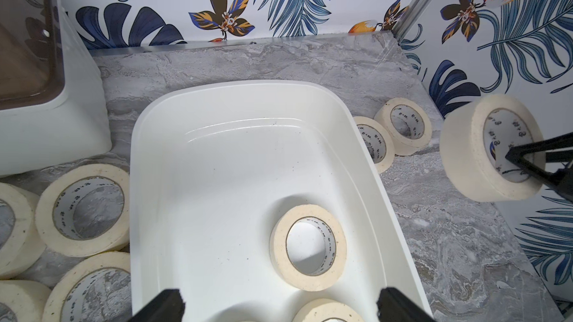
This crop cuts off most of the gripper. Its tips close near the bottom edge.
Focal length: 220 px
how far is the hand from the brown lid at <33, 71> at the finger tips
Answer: approx. 300 millimeters
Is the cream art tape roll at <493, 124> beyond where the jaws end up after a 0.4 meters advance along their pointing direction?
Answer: no
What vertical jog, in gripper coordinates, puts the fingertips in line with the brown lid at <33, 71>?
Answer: up: 82 millimeters
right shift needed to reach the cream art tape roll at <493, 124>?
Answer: yes
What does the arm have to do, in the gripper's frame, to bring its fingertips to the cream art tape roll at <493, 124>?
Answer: right: 228 millimeters, then up: 34 millimeters, then forward: 167 millimeters
